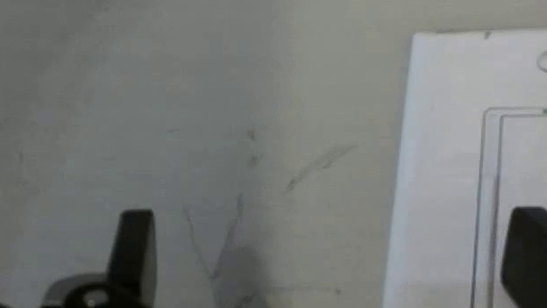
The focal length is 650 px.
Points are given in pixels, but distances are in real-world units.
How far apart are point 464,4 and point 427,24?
13 millimetres

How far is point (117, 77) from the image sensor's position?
24.7 centimetres

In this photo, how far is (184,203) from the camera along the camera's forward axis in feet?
0.721

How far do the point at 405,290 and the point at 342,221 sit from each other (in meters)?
0.029

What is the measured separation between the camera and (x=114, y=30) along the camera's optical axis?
255 mm

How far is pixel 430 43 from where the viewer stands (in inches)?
8.33

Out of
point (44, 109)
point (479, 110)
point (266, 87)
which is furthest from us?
point (44, 109)

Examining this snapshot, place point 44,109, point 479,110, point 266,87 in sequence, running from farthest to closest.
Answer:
point 44,109 → point 266,87 → point 479,110

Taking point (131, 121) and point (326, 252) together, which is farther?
point (131, 121)

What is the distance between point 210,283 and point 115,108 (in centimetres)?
8.0

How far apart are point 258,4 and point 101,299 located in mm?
152

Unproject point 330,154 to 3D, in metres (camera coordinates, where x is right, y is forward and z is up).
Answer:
(0.018, 0.210, 0.000)

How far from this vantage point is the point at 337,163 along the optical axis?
208 mm

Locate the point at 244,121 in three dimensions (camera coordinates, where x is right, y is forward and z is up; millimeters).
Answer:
(-10, 224, 11)

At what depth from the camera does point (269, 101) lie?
0.223 m

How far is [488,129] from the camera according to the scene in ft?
0.639

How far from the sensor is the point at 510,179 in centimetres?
18.7

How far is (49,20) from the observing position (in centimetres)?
26.9

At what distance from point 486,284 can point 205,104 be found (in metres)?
0.110

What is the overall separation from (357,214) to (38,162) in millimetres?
126

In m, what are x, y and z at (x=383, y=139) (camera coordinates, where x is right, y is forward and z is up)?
(0.034, 0.206, 0.004)

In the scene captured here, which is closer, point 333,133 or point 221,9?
point 333,133

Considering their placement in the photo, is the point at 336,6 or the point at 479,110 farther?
the point at 336,6
